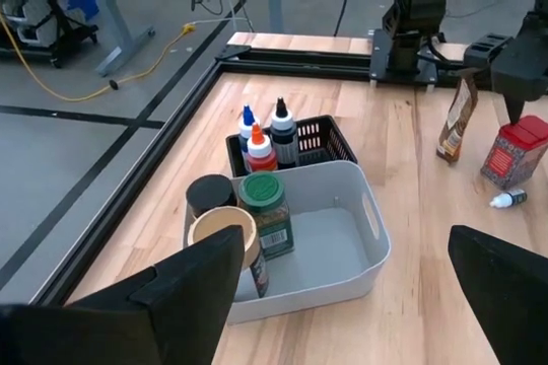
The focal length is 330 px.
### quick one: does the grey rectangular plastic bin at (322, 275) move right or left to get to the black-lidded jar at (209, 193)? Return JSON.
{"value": "left"}

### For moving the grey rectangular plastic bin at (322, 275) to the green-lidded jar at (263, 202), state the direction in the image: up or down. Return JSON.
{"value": "up"}

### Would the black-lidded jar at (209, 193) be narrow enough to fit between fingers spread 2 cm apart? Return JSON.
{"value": false}

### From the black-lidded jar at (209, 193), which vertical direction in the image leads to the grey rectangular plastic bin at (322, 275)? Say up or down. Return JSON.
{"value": "down"}

